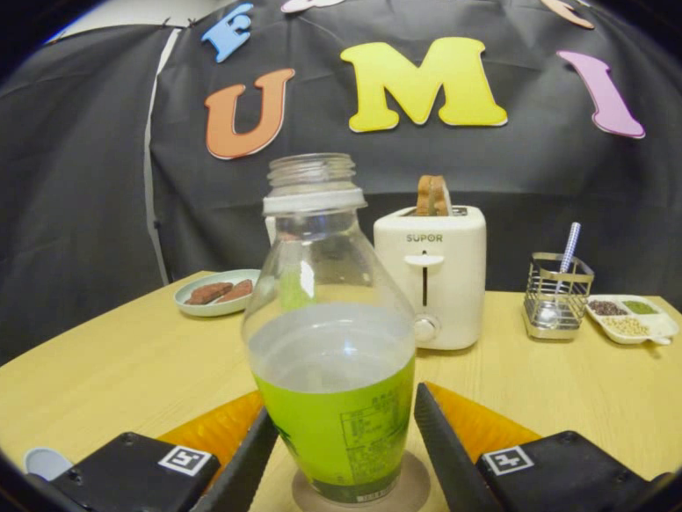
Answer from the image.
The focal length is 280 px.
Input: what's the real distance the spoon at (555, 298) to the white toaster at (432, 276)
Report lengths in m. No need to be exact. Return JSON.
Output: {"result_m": 0.19}
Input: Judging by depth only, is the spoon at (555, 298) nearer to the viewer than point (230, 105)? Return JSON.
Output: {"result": true}
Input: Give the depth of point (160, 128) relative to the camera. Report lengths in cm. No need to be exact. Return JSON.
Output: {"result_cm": 75}
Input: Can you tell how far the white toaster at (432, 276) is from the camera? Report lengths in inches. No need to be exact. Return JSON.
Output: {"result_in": 11}
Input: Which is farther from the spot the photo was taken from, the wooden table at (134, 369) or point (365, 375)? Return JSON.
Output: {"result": "wooden table at (134, 369)"}
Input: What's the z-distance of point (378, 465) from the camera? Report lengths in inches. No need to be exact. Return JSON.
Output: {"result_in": 4}
